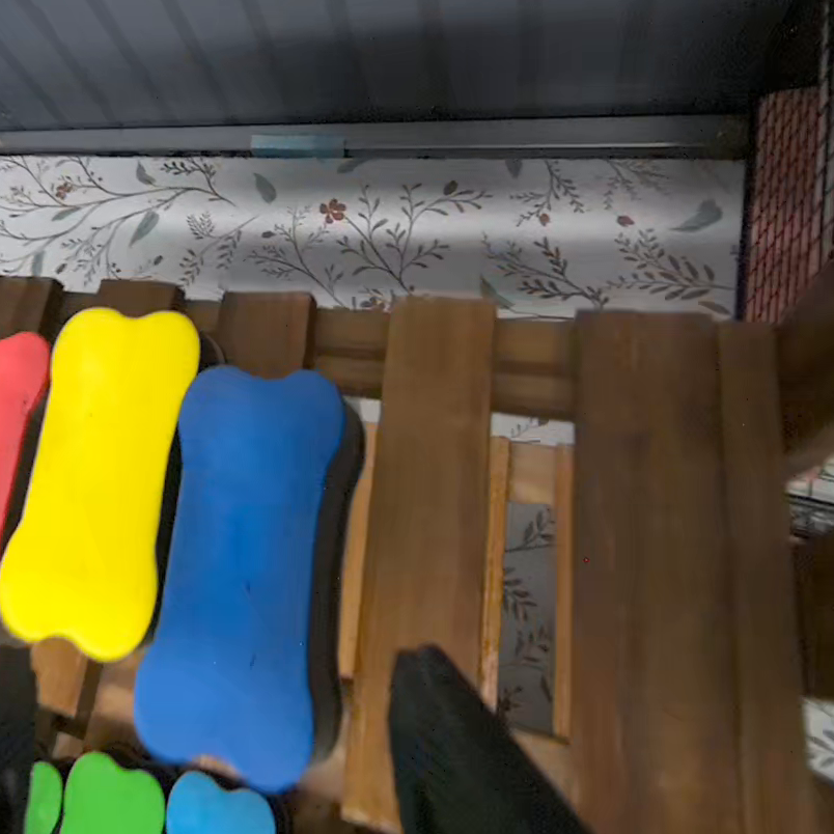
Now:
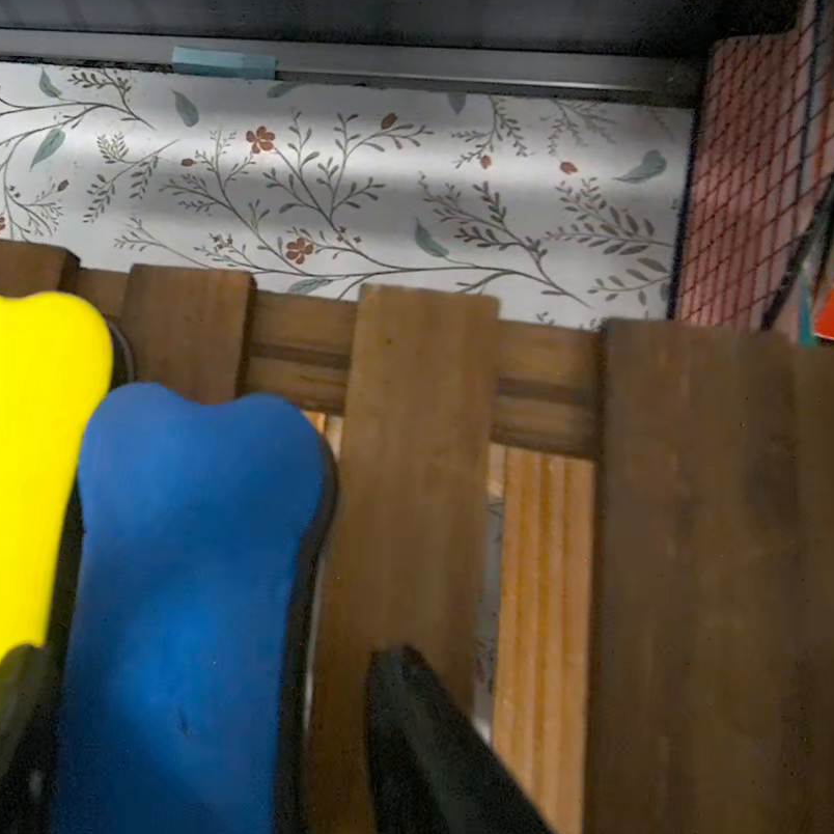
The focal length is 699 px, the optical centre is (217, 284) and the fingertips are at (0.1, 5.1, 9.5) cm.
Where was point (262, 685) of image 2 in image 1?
[301, 563]
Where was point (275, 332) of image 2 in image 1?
[331, 337]
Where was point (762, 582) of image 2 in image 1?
[694, 492]
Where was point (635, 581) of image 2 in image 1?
[601, 495]
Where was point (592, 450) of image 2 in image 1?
[571, 409]
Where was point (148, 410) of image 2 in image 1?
[225, 383]
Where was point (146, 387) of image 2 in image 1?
[224, 368]
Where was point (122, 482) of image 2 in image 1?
[208, 431]
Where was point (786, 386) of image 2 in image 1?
[713, 350]
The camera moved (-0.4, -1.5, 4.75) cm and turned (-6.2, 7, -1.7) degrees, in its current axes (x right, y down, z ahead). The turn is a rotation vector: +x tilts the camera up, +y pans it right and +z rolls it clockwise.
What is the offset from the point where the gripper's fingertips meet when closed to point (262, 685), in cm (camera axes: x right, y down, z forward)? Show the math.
Same point in image 1: (301, 563)
Lens distortion: small
Without the rotation = (301, 563) rotated by (6.2, -7, 1.7) degrees = (207, 478)
Shift in y = 478 - 685 = -207 px
Pixels from centre = 478 - 284 = 194 px
Depth = (focal length * move down - pixels from centre * move ahead) / shift = (699 * (-1.5) - 194 * 4.75) / (-207) = (-1048.5 - 921.5) / (-207) = -1970 / (-207) = 9.5 cm
Right of the camera ~ 0.6 cm
Down from the camera ~ 5.1 cm
From the fingertips = (right, down, depth) - fingertips = (0.6, 5.1, 9.5) - (0.1, 5.1, 9.5) = (0.5, 0.0, 0.0) cm
Between the fingers? yes
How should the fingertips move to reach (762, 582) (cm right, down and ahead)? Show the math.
Same point in image 1: (694, 492)
Lens distortion: small
Without the rotation = (694, 492) rotated by (6.2, -7, 1.7) degrees = (563, 412)
Shift in x = 563 - 762 = -199 px
Pixels from centre = 563 - 217 = 346 px
Depth = (focal length * move right - pixels from centre * move ahead) / shift = (699 * (-0.4) - 346 * 4.75) / (-199) = (-279.6 - 1643.5) / (-199) = -1923.1 / (-199) = 9.7 cm
Right of the camera ~ 7.6 cm
Down from the camera ~ 3.9 cm
From the fingertips = (right, down, depth) - fingertips = (7.6, 3.9, 9.7) - (0.1, 5.1, 9.5) = (7.5, -1.2, 0.2) cm
Between the fingers? no
